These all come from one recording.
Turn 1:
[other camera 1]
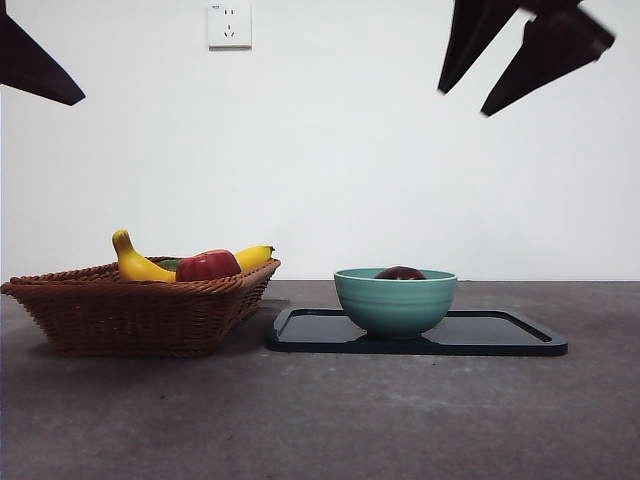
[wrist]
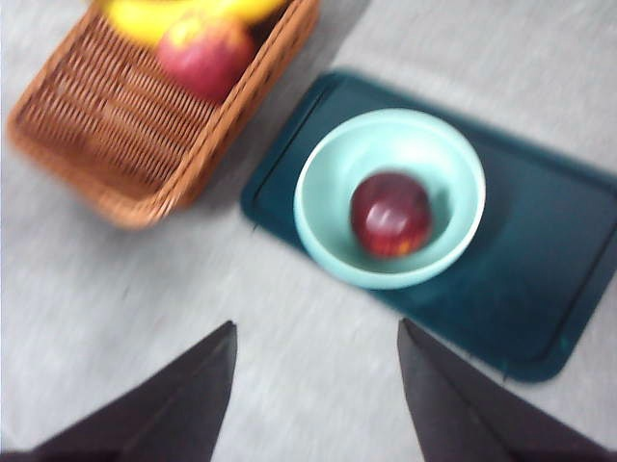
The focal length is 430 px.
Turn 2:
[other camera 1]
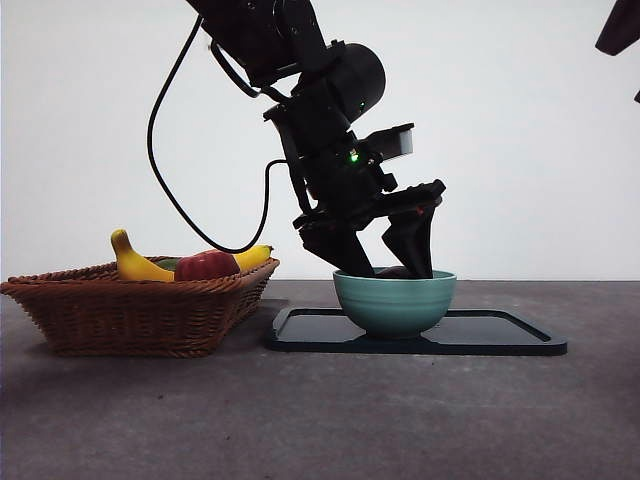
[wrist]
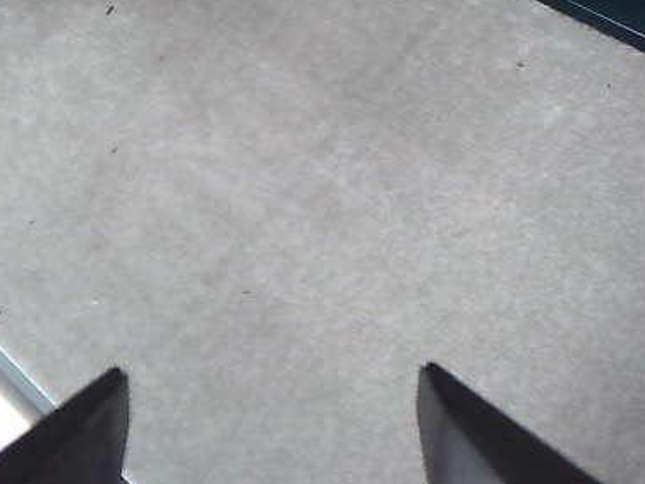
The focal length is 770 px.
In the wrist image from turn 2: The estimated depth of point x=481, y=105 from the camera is 31.4 centimetres.
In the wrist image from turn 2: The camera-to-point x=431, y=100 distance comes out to 32.0 centimetres.
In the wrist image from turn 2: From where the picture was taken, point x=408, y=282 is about 30.0 centimetres away.
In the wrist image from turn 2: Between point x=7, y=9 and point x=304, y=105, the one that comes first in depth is point x=304, y=105.
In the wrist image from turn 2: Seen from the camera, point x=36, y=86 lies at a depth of 36.8 centimetres.
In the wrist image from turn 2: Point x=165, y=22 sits 36.2 centimetres from the camera.
